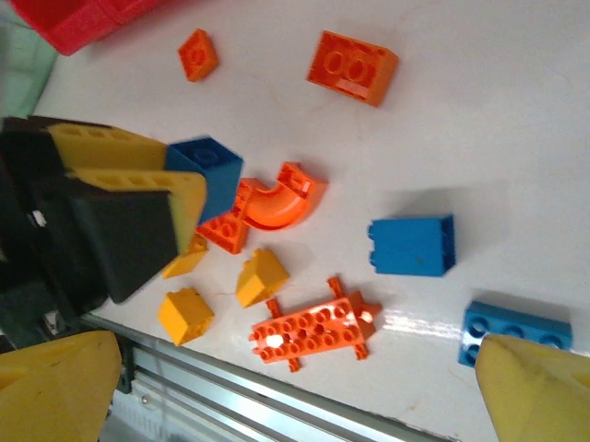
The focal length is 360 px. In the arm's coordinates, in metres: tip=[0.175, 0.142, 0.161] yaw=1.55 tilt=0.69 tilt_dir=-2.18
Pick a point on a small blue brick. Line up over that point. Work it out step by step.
Small blue brick: at (412, 246)
Where the gripper would land: (426, 264)
Offset right in the picture ≈ -0.008 m
Offset up in the picture ≈ 0.010 m
Picture right, in the arm's axes = (cos(yaw), sin(yaw)) = (cos(1.55), sin(1.55)) = (0.021, 1.000)
Picture up, in the arm's axes = (-sin(yaw), cos(yaw)) = (-1.000, 0.021)
Move = offset right × picture right + offset up × picture up = -0.008 × (0.021, 1.000) + 0.010 × (-1.000, 0.021) = (-0.010, -0.008) m
Goal = tip + move = (0.175, 0.142) + (-0.010, -0.008) = (0.165, 0.134) m
Length of the move = √((-0.010)² + (-0.008)²) = 0.013 m
Lined up before moving (within 0.02 m)? 0.013 < 0.02, so yes
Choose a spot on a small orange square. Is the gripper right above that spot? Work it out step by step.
Small orange square: at (197, 54)
Where the gripper would land: (426, 264)
Offset right in the picture ≈ -0.204 m
Offset up in the picture ≈ 0.155 m
Picture right, in the arm's axes = (cos(yaw), sin(yaw)) = (cos(1.55), sin(1.55)) = (0.021, 1.000)
Picture up, in the arm's axes = (-sin(yaw), cos(yaw)) = (-1.000, 0.021)
Move = offset right × picture right + offset up × picture up = -0.204 × (0.021, 1.000) + 0.155 × (-1.000, 0.021) = (-0.159, -0.201) m
Goal = tip + move = (0.175, 0.142) + (-0.159, -0.201) = (0.016, -0.059) m
Length of the move = √((-0.159)² + (-0.201)²) = 0.256 m
Lined up (within 0.02 m)? 0.256 ≥ 0.02, so no
